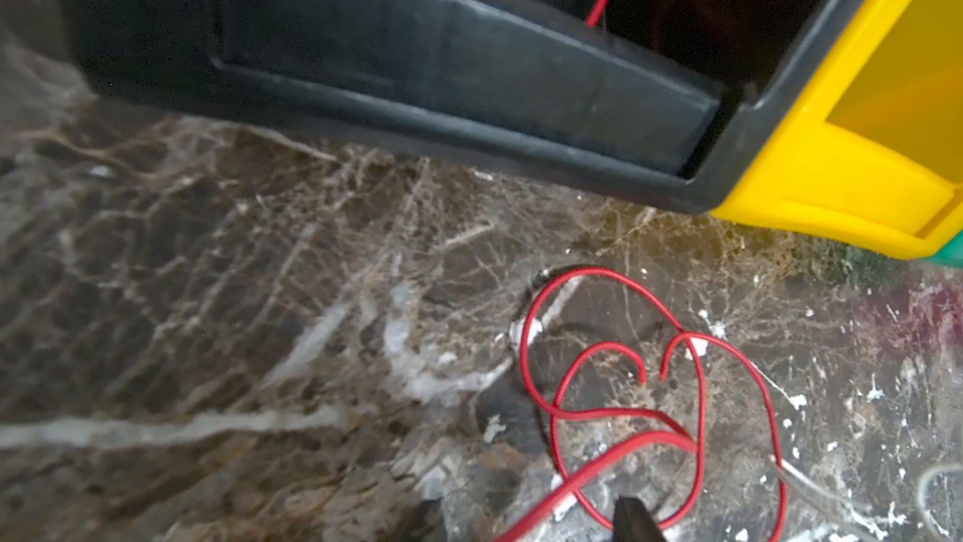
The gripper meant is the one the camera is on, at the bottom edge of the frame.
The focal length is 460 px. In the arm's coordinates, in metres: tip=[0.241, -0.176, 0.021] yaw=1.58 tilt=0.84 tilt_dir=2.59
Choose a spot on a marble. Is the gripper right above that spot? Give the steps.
Marble: pixel (266, 295)
Where the gripper would land: (498, 509)
Gap right in the picture ≈ -0.052 m
Gap up in the picture ≈ 0.042 m
Picture right, in the arm's axes = (cos(yaw), sin(yaw)) = (cos(1.58), sin(1.58)) = (-0.009, 1.000)
Picture up, in the arm's axes = (-sin(yaw), cos(yaw)) = (-1.000, -0.009)
Move = gap right × picture right + gap up × picture up = -0.052 × (-0.009, 1.000) + 0.042 × (-1.000, -0.009) = (-0.042, -0.052) m
New position = tip + move = (0.241, -0.176) + (-0.042, -0.052) = (0.199, -0.228) m
Length of the move = √((-0.042)² + (-0.052)²) = 0.067 m
Lined up (within 0.02 m)? 0.067 ≥ 0.02, so no
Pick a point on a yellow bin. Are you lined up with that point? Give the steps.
Yellow bin: pixel (961, 72)
Where the gripper would land: (498, 509)
Gap right in the picture ≈ 0.151 m
Gap up in the picture ≈ 0.125 m
Picture right, in the arm's axes = (cos(yaw), sin(yaw)) = (cos(1.58), sin(1.58)) = (-0.009, 1.000)
Picture up, in the arm's axes = (-sin(yaw), cos(yaw)) = (-1.000, -0.009)
Move = gap right × picture right + gap up × picture up = 0.151 × (-0.009, 1.000) + 0.125 × (-1.000, -0.009) = (-0.126, 0.150) m
New position = tip + move = (0.241, -0.176) + (-0.126, 0.150) = (0.115, -0.026) m
Length of the move = √((-0.126)² + 0.150²) = 0.196 m
Lined up (within 0.02 m)? 0.196 ≥ 0.02, so no
